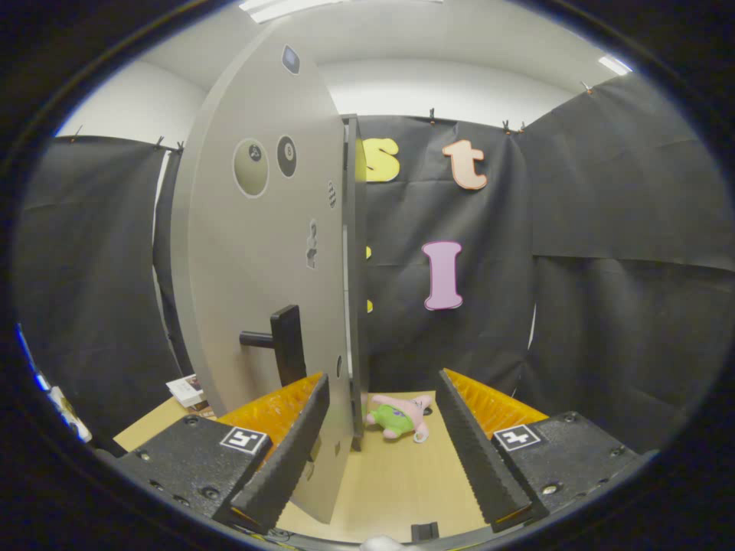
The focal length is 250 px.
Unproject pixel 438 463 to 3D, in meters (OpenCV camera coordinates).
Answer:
(0.175, 0.542, 0.438)

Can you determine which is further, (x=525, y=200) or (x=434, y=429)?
(x=525, y=200)

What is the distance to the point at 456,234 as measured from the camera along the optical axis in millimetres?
872

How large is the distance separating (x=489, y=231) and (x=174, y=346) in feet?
5.171

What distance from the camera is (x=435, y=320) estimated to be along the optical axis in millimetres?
911

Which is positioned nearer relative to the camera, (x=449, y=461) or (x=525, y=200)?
(x=449, y=461)

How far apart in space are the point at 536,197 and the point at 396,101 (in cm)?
77.5

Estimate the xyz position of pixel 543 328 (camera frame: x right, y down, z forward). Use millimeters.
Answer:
(714, 241, 818)

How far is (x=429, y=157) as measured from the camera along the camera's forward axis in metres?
0.876

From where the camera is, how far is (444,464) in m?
0.427

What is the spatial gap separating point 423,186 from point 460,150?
0.251 metres

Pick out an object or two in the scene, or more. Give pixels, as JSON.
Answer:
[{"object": "grey shoe cabinet door", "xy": [245, 260]}, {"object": "light wooden tabletop", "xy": [398, 490]}, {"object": "small white box", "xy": [186, 390]}]

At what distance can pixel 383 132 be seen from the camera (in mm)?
895

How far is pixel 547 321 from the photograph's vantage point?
799 millimetres

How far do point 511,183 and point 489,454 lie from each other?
106.3 cm

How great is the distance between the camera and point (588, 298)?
637mm

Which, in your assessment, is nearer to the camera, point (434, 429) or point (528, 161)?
point (434, 429)

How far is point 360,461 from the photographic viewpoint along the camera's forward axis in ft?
1.554
